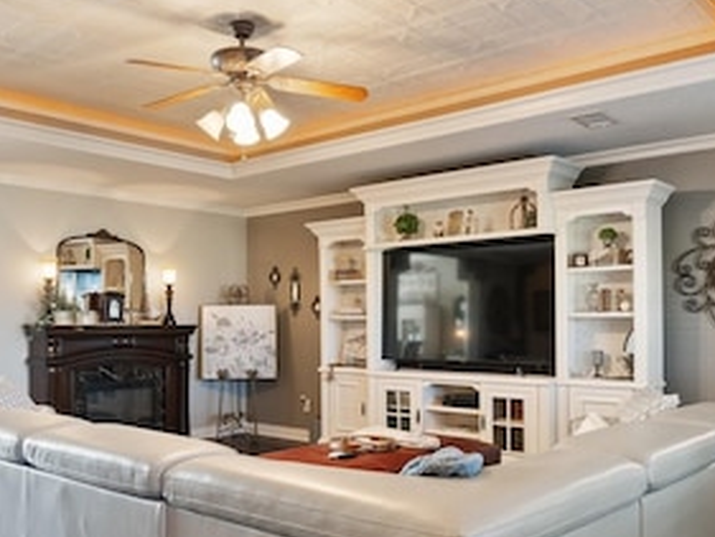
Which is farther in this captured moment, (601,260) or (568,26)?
(601,260)

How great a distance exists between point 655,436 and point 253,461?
147 centimetres

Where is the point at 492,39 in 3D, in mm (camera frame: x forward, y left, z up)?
(4359, -711, 1204)

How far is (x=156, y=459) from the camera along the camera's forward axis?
7.59ft

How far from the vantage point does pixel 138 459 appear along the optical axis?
2.35 metres

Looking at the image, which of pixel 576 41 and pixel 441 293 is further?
pixel 441 293

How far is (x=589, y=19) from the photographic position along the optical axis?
411 centimetres

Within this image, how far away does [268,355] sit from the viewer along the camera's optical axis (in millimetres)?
7983

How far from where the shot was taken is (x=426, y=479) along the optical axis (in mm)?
1955

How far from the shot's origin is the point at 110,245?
24.1 ft

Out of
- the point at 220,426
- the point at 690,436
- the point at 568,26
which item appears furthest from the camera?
the point at 220,426

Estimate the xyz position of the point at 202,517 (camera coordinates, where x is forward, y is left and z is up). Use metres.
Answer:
(2.12, 0.44, -0.71)

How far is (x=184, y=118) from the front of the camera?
5.75m

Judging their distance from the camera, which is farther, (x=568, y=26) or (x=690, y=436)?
(x=568, y=26)

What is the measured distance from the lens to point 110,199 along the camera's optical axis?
741 cm

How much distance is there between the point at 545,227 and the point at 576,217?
223 mm

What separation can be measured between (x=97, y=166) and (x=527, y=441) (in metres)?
3.94

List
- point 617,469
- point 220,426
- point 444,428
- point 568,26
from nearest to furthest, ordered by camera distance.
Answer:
point 617,469, point 568,26, point 444,428, point 220,426

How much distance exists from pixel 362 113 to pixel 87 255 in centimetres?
301

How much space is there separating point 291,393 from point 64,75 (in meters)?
4.30

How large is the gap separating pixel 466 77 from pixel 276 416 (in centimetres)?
453

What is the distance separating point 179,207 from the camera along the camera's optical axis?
8.02m

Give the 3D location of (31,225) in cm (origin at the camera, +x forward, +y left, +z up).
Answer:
(677, 286, 36)
